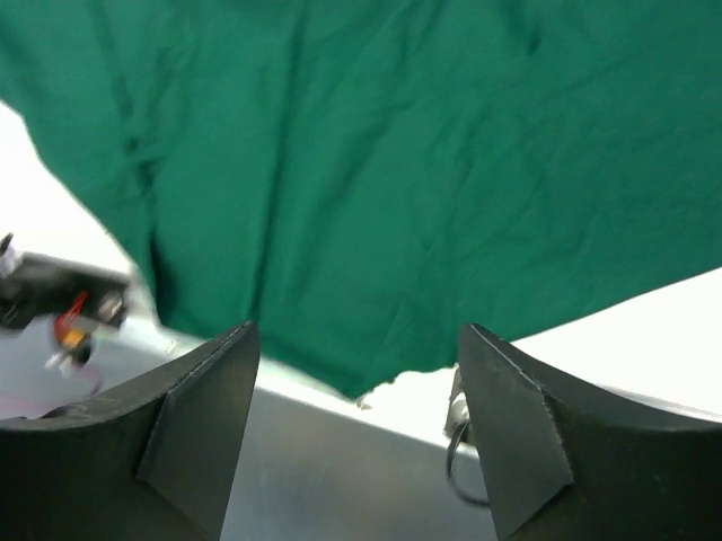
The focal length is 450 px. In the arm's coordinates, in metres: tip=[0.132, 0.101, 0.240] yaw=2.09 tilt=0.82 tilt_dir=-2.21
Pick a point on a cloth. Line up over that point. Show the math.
Cloth: pixel (364, 177)
Spot straight below the gripper: (468, 255)
Gap right in the image ~ -0.094 m
Gap up in the image ~ 0.065 m
Image right, in the arm's axes = (cos(yaw), sin(yaw)) = (cos(2.09), sin(2.09)) = (-0.496, 0.868)
Image up, in the arm's axes = (-sin(yaw), cos(yaw)) = (-0.868, -0.496)
Move = gap right * image right + gap up * image up = -0.094 * (-0.496, 0.868) + 0.065 * (-0.868, -0.496) = (-0.010, -0.114) m
Goal = tip + move = (0.132, 0.101) + (-0.010, -0.114) = (0.122, -0.013) m
Distance to move = sqrt((-0.010)**2 + (-0.114)**2) = 0.114 m
Lined up to begin with (within 0.02 m)? 0.114 >= 0.02, so no
